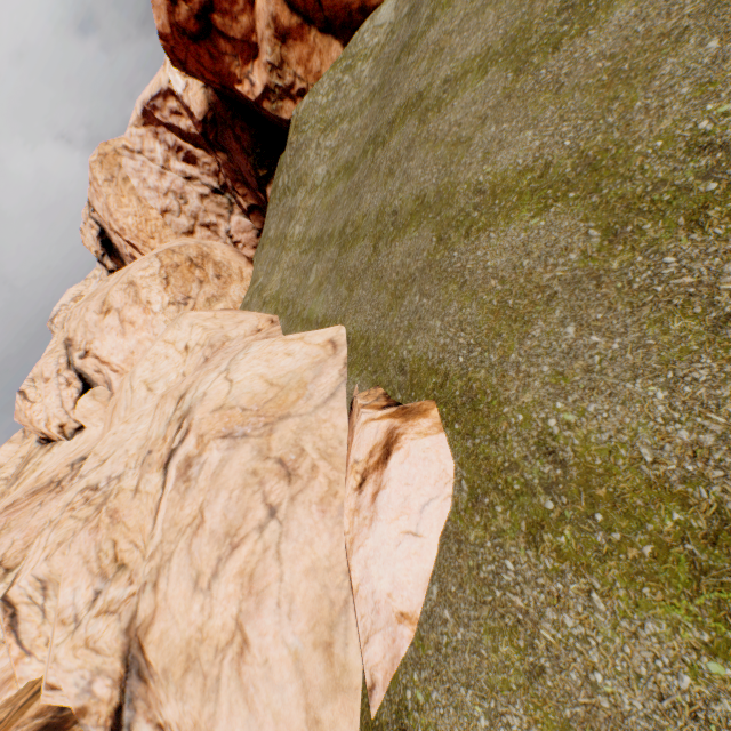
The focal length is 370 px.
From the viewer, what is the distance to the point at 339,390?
799 cm

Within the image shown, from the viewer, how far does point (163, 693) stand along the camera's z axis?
6047 mm

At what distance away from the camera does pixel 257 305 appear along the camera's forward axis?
20.4m

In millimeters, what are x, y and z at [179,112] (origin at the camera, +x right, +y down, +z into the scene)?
(-21503, -29310, 42344)

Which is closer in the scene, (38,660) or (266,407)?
(266,407)

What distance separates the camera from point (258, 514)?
21.6ft

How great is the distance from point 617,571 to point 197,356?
15.0 meters

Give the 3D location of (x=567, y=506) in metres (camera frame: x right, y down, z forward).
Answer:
(1.76, 1.23, 3.20)

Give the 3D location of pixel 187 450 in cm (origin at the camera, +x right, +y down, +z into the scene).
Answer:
(-416, 199, 855)

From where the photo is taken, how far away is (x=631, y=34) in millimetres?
4500

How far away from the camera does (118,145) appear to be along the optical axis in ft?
179

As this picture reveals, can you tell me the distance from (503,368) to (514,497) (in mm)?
1445

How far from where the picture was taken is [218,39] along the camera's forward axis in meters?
22.5

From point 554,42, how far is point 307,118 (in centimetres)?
1855

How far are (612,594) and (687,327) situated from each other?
2.17 m

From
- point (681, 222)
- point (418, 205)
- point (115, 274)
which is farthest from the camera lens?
point (115, 274)

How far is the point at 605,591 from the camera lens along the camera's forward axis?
9.18 feet

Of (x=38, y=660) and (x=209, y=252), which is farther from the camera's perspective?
(x=209, y=252)

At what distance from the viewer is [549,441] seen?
3506 mm

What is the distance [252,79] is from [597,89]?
25.3 m

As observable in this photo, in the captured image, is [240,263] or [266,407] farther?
[240,263]

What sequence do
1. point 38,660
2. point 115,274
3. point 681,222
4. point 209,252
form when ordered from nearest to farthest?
point 681,222 < point 38,660 < point 209,252 < point 115,274

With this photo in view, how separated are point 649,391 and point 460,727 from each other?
3.30 meters
